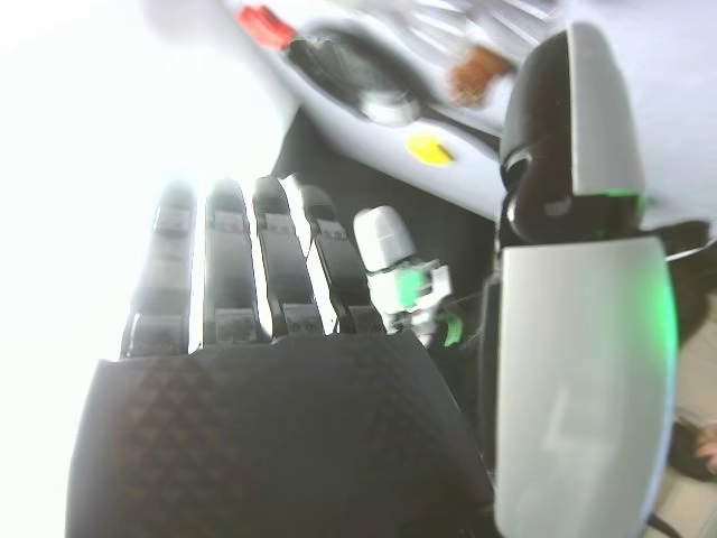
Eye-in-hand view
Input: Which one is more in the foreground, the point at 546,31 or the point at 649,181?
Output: the point at 546,31
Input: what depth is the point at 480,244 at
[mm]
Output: 807 millimetres
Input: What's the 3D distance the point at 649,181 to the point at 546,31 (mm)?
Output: 207 millimetres
